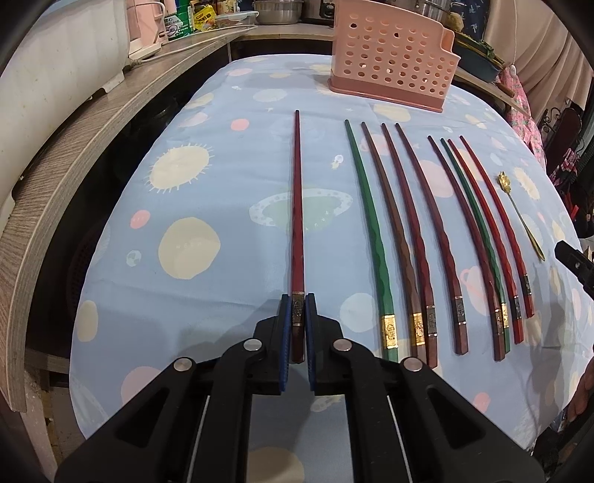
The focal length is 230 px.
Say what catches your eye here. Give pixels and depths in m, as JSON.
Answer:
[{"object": "tablecloth", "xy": [208, 156], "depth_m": 0.189}, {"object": "dark red chopstick", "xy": [297, 208], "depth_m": 0.158}, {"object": "pink basket", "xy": [390, 56], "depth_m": 0.203}]

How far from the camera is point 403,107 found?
0.826 feet

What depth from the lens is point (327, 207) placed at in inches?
6.33

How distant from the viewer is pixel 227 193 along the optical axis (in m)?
0.166

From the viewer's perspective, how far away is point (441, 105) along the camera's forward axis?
0.256 metres

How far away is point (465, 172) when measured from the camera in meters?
0.192

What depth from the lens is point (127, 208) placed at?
159mm

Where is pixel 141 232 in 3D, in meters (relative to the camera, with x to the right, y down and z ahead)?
(-0.121, -0.007, 0.148)

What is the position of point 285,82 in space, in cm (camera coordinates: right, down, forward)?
(-1.8, -23.3, 27.7)

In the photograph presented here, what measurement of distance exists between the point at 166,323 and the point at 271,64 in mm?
440

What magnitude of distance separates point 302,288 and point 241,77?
34.6 centimetres

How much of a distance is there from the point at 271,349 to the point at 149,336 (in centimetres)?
9.3

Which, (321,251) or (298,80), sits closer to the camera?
(321,251)

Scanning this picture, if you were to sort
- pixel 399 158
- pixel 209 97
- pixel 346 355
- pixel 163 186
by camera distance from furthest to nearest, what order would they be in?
pixel 209 97, pixel 399 158, pixel 163 186, pixel 346 355

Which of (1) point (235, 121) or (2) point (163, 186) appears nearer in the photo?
(2) point (163, 186)

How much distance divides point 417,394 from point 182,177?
210 mm

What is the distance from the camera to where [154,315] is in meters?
0.118

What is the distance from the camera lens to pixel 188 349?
4.33 inches
